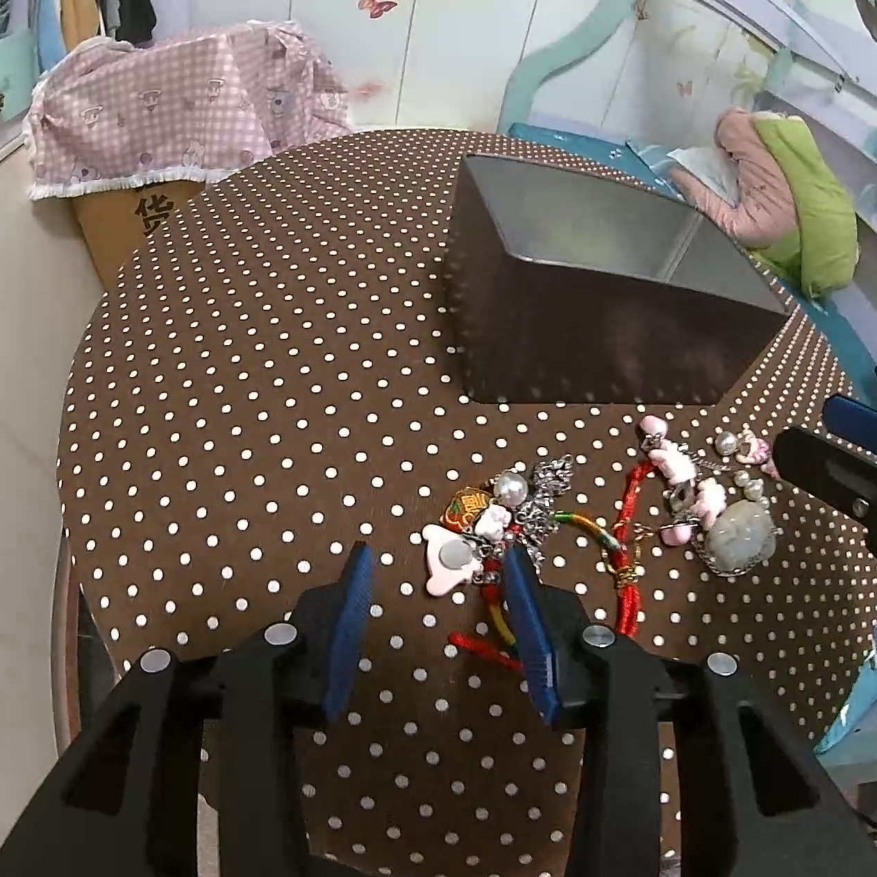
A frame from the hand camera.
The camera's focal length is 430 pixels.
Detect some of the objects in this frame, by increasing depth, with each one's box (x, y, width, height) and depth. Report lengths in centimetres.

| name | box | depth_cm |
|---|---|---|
| dark brown box | [444, 156, 344, 247] | 12.0 |
| pink charm | [421, 524, 62, 72] | 12.7 |
| pink charm | [472, 504, 40, 39] | 13.1 |
| red braided bracelet | [605, 460, 50, 177] | 13.7 |
| pink charm | [660, 524, 33, 22] | 14.0 |
| pink charm | [690, 478, 37, 53] | 14.9 |
| pink charm | [648, 438, 50, 49] | 15.6 |
| pink charm | [639, 415, 30, 22] | 16.5 |
| pink charm | [735, 426, 36, 39] | 17.1 |
| cardboard box | [72, 181, 133, 109] | 66.7 |

